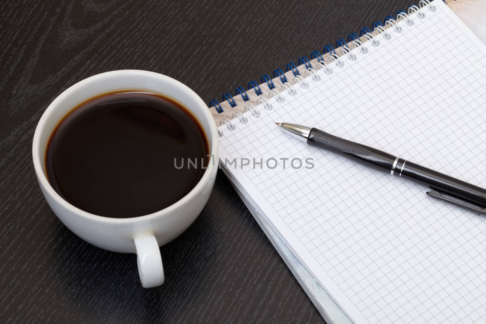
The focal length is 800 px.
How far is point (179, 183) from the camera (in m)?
0.389
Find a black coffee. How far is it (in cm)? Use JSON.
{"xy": [126, 154], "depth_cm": 39.5}
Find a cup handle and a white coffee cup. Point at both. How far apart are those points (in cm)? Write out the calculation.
Cup handle: at (149, 260), depth ≈ 35.5 cm
White coffee cup: at (141, 226), depth ≈ 35.7 cm
Difference in the image plane ≈ 1.6 cm
Depth difference = 35.7 − 35.5 = 0.2 cm
Total distance = √(difference in the image plane² + depth difference²) = √(1.6² + 0.2²) = 1.6 cm
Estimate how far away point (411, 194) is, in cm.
42.1
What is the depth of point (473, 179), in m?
0.427
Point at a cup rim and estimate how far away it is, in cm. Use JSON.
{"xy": [135, 218], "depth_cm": 35.4}
